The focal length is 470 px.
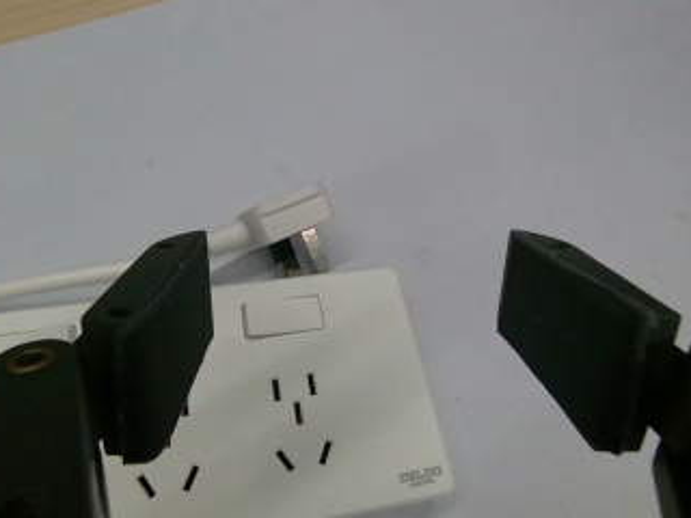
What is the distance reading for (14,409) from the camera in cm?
5.9

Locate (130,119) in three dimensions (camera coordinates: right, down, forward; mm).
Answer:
(-110, -71, 234)

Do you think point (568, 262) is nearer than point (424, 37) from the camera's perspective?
Yes

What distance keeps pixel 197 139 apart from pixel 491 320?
6.58 inches

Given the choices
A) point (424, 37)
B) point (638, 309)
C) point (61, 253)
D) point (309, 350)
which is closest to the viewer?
point (638, 309)

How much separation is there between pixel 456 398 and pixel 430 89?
17.4cm

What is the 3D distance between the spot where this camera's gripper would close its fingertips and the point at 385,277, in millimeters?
76

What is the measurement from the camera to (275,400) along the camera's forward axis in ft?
0.529

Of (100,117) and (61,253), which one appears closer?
(61,253)

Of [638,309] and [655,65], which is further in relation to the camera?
[655,65]

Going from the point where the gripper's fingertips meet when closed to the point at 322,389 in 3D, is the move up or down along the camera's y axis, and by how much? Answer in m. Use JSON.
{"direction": "down", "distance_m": 0.044}

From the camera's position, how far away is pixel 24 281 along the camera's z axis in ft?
0.562

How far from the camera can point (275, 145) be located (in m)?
0.240

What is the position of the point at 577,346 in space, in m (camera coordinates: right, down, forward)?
(0.042, 0.016, 0.085)

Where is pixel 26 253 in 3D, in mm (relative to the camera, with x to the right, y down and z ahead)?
(-137, -2, 195)

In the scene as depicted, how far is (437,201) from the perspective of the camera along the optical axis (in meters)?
0.238

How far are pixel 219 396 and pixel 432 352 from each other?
91 mm

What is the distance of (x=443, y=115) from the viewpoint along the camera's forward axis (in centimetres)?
26.5

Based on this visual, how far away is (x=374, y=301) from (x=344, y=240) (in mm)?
46

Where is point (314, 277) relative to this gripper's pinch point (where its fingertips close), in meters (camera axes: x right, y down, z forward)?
(-0.018, 0.005, 0.072)

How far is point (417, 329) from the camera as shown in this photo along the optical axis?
0.205 m

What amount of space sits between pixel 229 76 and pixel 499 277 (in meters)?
0.178

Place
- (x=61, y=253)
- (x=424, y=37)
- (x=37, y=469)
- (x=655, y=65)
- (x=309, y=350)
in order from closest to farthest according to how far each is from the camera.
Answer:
1. (x=37, y=469)
2. (x=309, y=350)
3. (x=61, y=253)
4. (x=424, y=37)
5. (x=655, y=65)

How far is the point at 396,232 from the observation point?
0.226 meters

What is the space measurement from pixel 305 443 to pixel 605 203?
0.664ft

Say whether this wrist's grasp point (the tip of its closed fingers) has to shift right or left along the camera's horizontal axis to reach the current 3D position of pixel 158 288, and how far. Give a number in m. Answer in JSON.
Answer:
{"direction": "left", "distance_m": 0.037}

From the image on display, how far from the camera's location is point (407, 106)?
26.4cm
